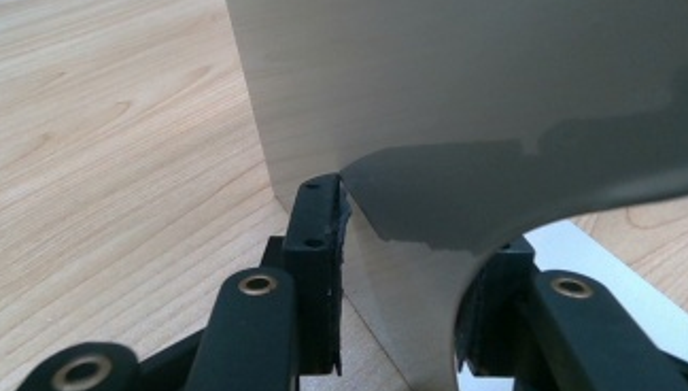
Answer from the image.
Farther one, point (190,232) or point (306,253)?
Point (190,232)
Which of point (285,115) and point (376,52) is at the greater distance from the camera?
Point (285,115)
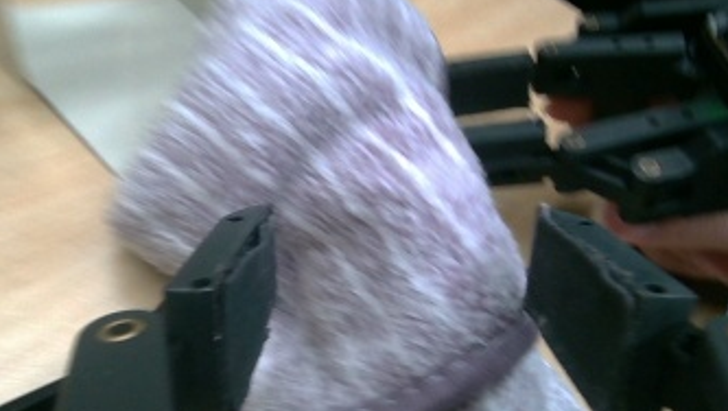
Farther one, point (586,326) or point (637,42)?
Point (637,42)
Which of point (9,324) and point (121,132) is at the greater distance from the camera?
Point (121,132)
